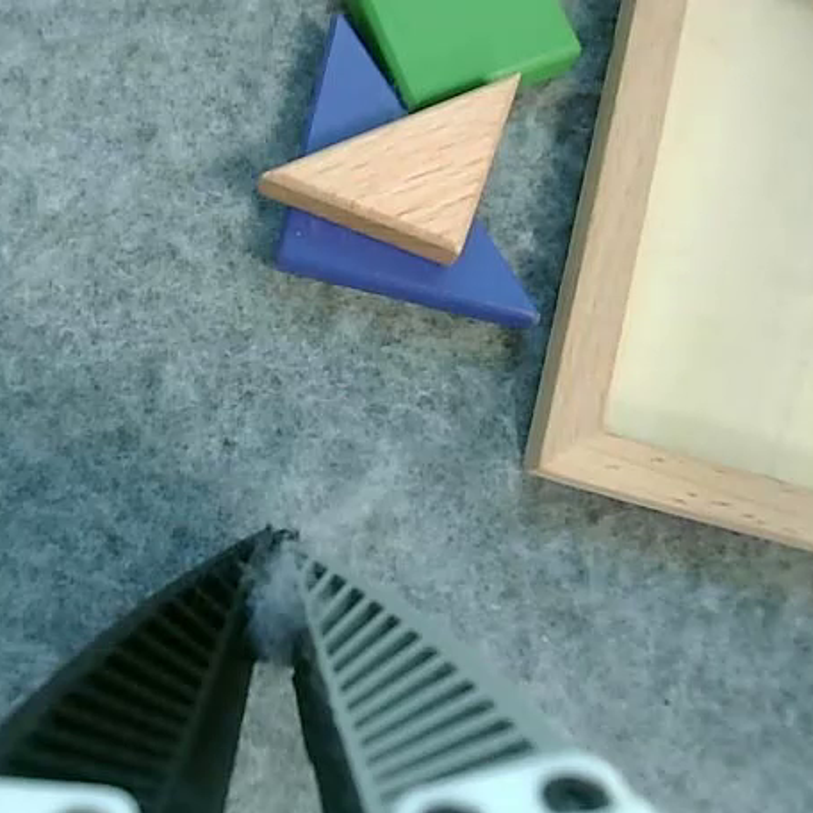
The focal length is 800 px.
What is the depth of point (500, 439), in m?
0.14
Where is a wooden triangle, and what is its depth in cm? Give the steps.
Pixel: (403, 173)
Edges: (385, 124), (438, 260)
Size in pixels = √((438 - 385)² + (260 - 124)²) = 146 px
Real size ≈ 2.4 cm
Distance = focal length × real size / size in pixels = 800 × 2.4 / 146 = 13.2 cm
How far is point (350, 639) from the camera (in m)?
0.10
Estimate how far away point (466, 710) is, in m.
0.09
